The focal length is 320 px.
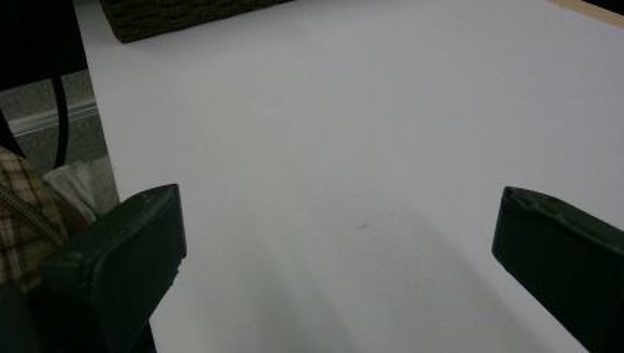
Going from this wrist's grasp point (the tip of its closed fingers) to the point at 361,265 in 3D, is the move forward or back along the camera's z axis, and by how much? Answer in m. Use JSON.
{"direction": "forward", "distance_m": 0.058}

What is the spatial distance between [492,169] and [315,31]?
223 mm

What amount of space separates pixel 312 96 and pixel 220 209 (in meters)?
0.125

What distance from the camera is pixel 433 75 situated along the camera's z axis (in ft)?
0.925

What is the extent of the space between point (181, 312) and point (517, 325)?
0.526 feet

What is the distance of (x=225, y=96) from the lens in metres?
0.264

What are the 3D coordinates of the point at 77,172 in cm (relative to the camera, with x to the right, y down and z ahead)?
(-22.8, -0.3, 30.9)

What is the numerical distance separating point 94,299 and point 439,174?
19.9cm

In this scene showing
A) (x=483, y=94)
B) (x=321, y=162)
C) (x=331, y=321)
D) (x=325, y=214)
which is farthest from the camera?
(x=483, y=94)

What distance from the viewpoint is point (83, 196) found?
298mm

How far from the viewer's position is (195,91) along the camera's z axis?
26.7 centimetres

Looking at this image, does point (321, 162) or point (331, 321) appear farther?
point (321, 162)

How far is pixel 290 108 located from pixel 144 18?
0.611 feet

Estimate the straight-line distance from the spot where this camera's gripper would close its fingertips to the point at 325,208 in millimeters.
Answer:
82

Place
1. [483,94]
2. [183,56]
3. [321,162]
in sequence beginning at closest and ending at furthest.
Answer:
[321,162]
[483,94]
[183,56]

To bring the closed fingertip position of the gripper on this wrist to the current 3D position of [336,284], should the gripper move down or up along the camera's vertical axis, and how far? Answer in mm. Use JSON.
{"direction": "down", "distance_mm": 49}

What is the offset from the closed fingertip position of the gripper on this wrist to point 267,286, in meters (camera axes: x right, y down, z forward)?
(-0.031, 0.050, 0.050)

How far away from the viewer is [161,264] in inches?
2.91

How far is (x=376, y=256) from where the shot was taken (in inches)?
6.80

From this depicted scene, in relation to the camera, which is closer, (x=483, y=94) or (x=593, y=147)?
(x=593, y=147)

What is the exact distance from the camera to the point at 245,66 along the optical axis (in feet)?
0.953

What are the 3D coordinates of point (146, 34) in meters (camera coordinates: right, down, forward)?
(-0.167, -0.143, 0.321)

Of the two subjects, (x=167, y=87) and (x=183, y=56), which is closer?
(x=167, y=87)

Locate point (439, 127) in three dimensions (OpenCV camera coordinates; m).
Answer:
(0.096, -0.037, 0.239)

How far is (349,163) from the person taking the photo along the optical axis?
0.708 feet

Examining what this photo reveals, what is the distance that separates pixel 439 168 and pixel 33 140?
133.2cm

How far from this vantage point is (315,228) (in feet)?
0.605
